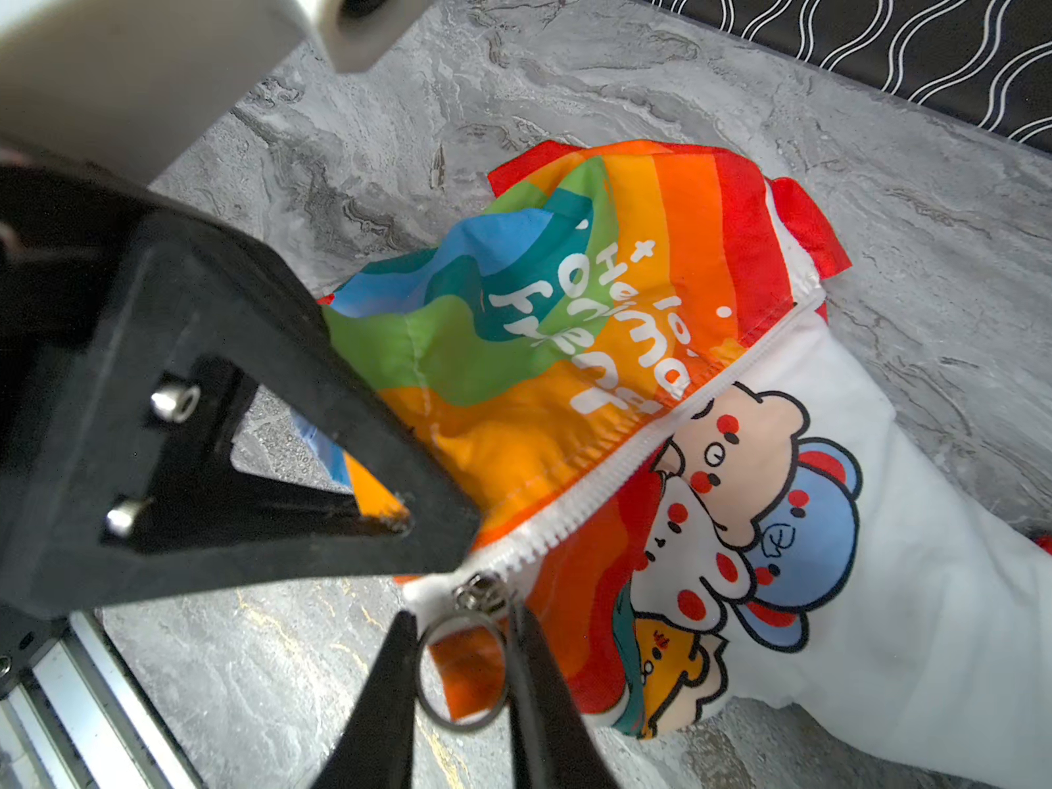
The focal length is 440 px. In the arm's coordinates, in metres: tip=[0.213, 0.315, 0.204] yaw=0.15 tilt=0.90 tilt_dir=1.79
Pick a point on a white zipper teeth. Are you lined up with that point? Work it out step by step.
White zipper teeth: at (535, 535)
Where the gripper would land if lowered vertically: (485, 610)
Offset right in the picture ≈ 0.018 m
Offset up in the picture ≈ 0.019 m
Picture right, in the arm's axes = (cos(yaw), sin(yaw)) = (cos(0.15), sin(0.15)) = (0.989, 0.149)
Picture up, in the arm's axes = (-sin(yaw), cos(yaw)) = (-0.149, 0.989)
Move = offset right × picture right + offset up × picture up = 0.018 × (0.989, 0.149) + 0.019 × (-0.149, 0.989) = (0.015, 0.021) m
Target = tip + move = (0.213, 0.315) + (0.015, 0.021) = (0.228, 0.336) m
Length of the move = √(0.015² + 0.021²) = 0.026 m
Lined up (within 0.02 m)? 0.026 ≥ 0.02, so no
